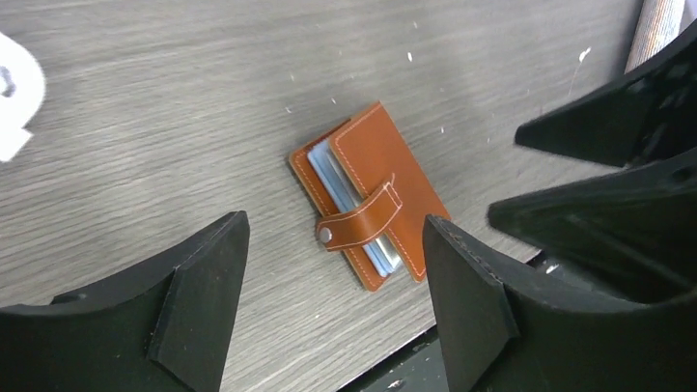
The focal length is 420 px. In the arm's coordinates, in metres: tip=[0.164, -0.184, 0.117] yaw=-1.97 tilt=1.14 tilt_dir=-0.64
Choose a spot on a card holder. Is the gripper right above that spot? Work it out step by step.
Card holder: at (371, 153)
Going straight down, the gripper lands at: (249, 239)
Offset right in the image ~ 0.064 m
Offset up in the image ~ 0.053 m
Image right, in the arm's axes = (cos(yaw), sin(yaw)) = (cos(-1.97), sin(-1.97)) = (-0.389, -0.921)
Image up, in the arm's axes = (-sin(yaw), cos(yaw)) = (0.921, -0.389)
Move = offset right * image right + offset up * image up = 0.064 * (-0.389, -0.921) + 0.053 * (0.921, -0.389) = (0.024, -0.080) m
Goal = tip + move = (0.164, -0.184) + (0.024, -0.080) = (0.188, -0.264) m
Distance to move = sqrt(0.024**2 + (-0.080)**2) = 0.084 m
Lined up (within 0.02 m)? 0.084 >= 0.02, so no
